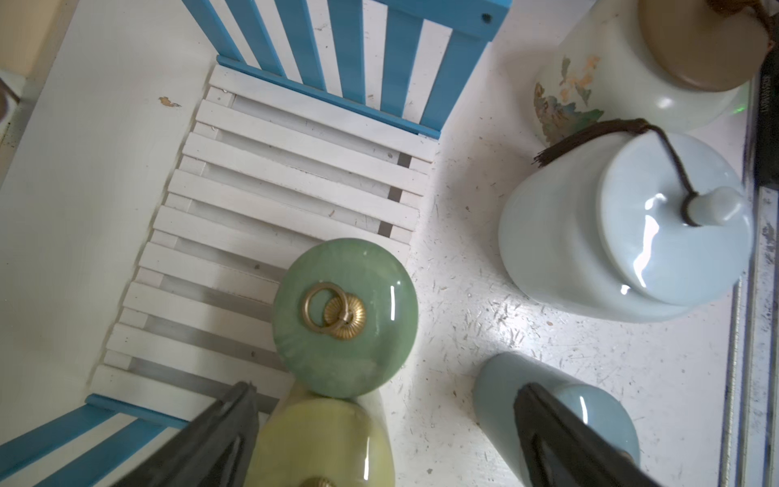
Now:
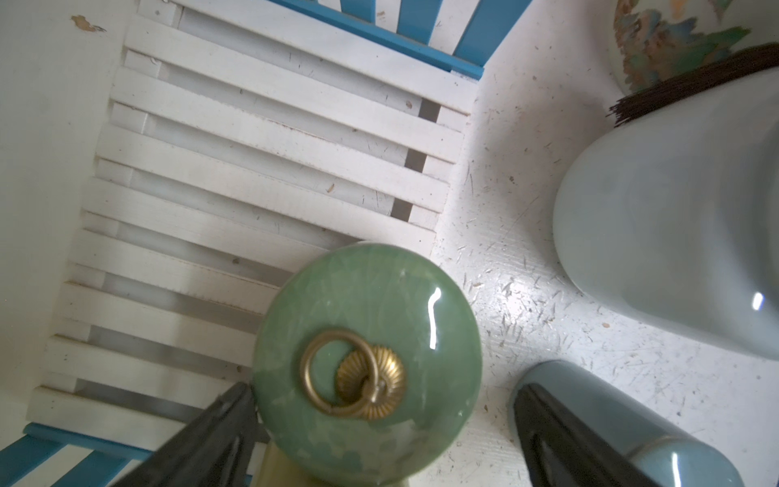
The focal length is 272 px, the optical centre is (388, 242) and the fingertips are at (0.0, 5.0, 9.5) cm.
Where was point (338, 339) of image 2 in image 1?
[325, 289]
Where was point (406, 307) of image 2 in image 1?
[366, 272]
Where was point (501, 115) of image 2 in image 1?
[457, 163]
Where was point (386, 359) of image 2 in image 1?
[353, 301]
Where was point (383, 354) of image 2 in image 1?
[352, 299]
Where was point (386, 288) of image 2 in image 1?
[354, 261]
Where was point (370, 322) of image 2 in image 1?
[345, 279]
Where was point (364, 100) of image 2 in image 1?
[357, 153]
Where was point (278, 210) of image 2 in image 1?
[292, 228]
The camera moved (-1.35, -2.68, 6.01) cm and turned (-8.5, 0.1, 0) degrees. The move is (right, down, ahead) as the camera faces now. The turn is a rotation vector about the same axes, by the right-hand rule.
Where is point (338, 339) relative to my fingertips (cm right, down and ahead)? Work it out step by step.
In image 1: (325, 289)
Lens distortion: small
Corrected for the turn = (325, 289) rotated by (8.5, -0.1, 0) degrees = (325, 248)
Parallax in y = 248 − 339 = -91 px
Pixels from centre = 248 − 242 = 6 px
Depth = (focal length × move down − pixels from centre × move ahead) ÷ parallax = (272 × (-2.68) − 6 × 6.01) ÷ (-91) = (-728.96 − 36.06) ÷ (-91) = -765.02 ÷ (-91) = 8.4 cm
Right of the camera ≈ -1.6 cm
Down from the camera ≈ 2.8 cm
Offset = (right, down, depth) − fingertips = (-1.6, 2.8, 8.4) − (0.0, 5.0, 9.5) = (-1.6, -2.2, -1.1) cm
Between the fingers? no
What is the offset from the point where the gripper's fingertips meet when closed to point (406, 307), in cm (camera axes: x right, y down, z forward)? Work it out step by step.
In image 1: (366, 272)
Lens distortion: small
Corrected for the turn = (366, 272) rotated by (8.5, -0.1, 0) degrees = (366, 232)
Parallax in y = 232 − 307 = -75 px
Pixels from centre = 232 − 242 = -10 px
Depth = (focal length × move down − pixels from centre × move ahead) ÷ parallax = (272 × (-2.68) − (-10) × 6.01) ÷ (-75) = (-728.96 − (-60.1)) ÷ (-75) = -668.86 ÷ (-75) = 8.9 cm
Right of the camera = (x − centre x) × depth ÷ focal length = (406 − 388) × 8.9 ÷ 272 = 0.6 cm
Down from the camera = (y − centre y) × depth ÷ focal length = (307 − 242) × 8.9 ÷ 272 = 2.1 cm
Offset = (right, down, depth) − fingertips = (0.6, 2.1, 8.9) − (0.0, 5.0, 9.5) = (0.6, -2.9, -0.6) cm
Between the fingers? no
